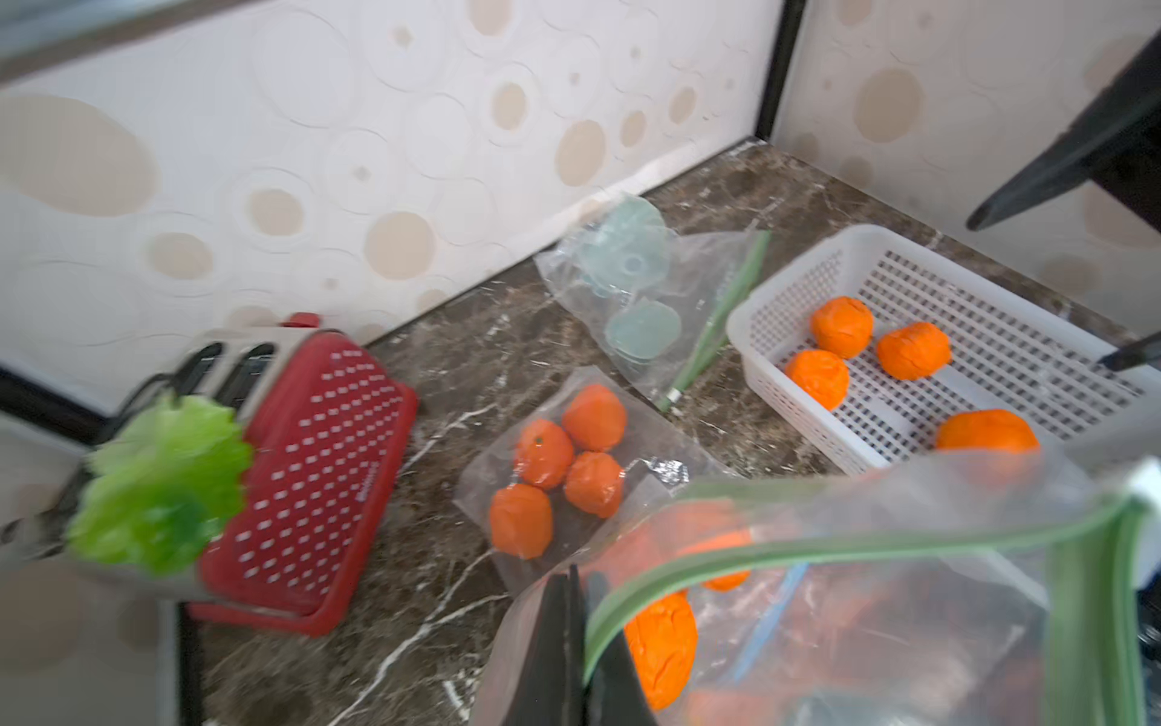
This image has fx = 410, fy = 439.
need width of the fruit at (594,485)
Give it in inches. around 2.4 in
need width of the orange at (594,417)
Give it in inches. around 2.7 in
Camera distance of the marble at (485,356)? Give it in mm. around 608 mm
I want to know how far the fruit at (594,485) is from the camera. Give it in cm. around 42.9 cm
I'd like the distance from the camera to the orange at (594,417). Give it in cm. around 45.8 cm
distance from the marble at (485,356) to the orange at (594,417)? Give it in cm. around 22.6 cm
